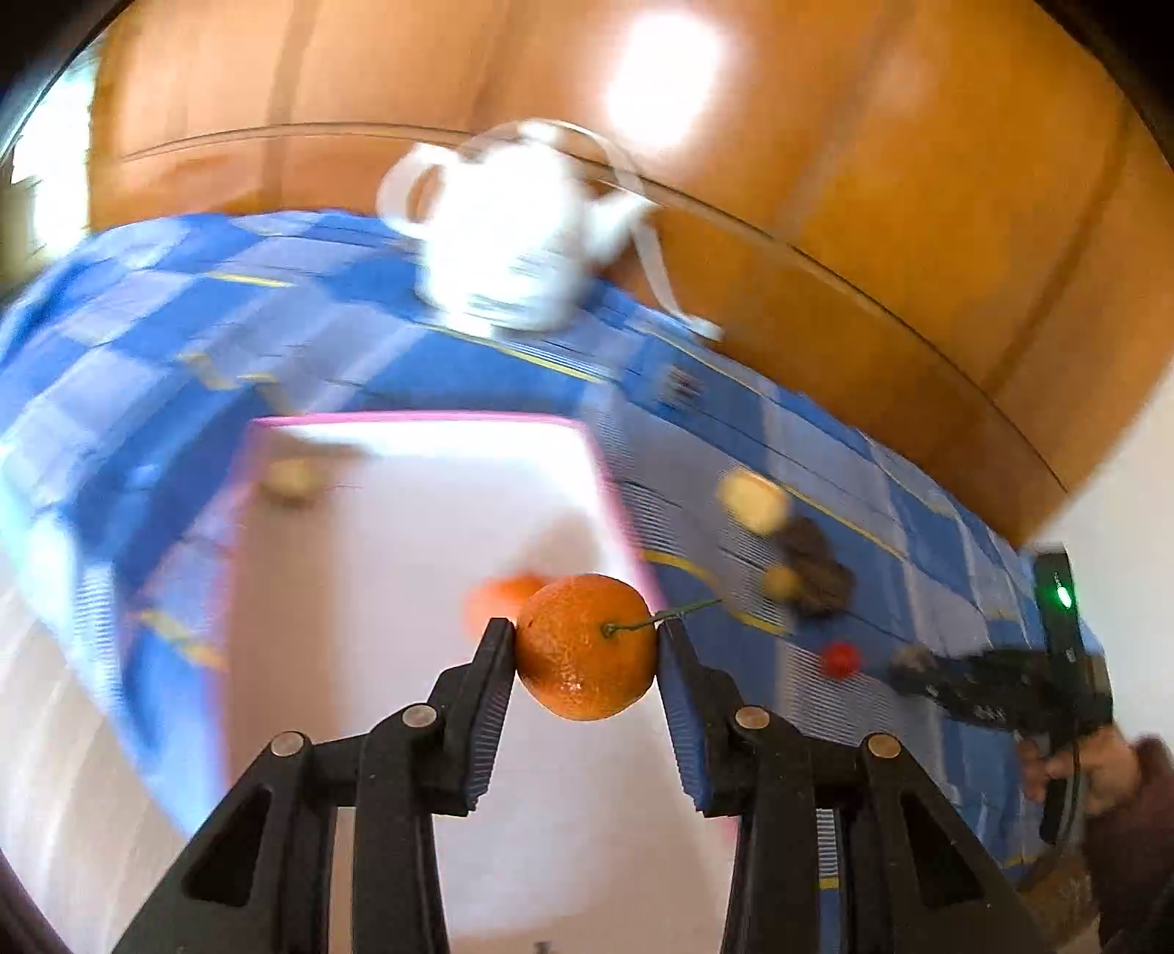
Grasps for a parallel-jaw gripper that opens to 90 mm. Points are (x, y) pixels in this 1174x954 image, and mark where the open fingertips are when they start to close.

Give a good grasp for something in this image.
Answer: [[804, 634], [864, 691]]

